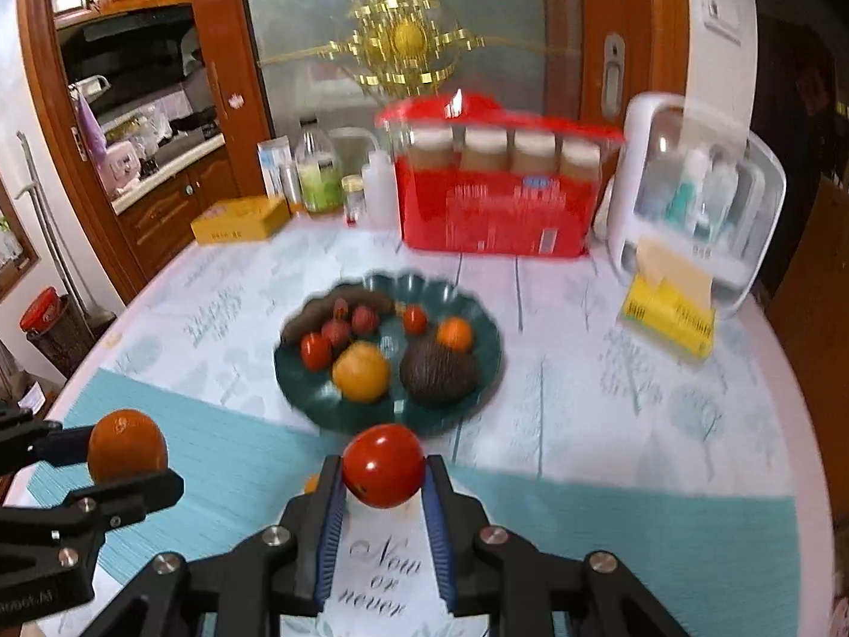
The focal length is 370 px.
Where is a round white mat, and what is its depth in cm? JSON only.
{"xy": [381, 617], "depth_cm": 23.5}
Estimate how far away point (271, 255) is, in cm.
58.0
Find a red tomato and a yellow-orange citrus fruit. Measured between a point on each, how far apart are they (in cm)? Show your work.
Red tomato: at (383, 466), depth ≈ 10.5 cm
Yellow-orange citrus fruit: at (361, 370), depth ≈ 33.0 cm
Difference in the image plane ≈ 3.4 cm
Depth difference = 33.0 - 10.5 = 22.5 cm
Total distance = √(difference in the image plane² + depth difference²) = √(3.4² + 22.5²) = 22.8 cm
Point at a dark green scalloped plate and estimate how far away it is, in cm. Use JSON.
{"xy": [478, 401], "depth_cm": 35.6}
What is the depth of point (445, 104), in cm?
37.1
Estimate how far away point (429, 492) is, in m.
0.106
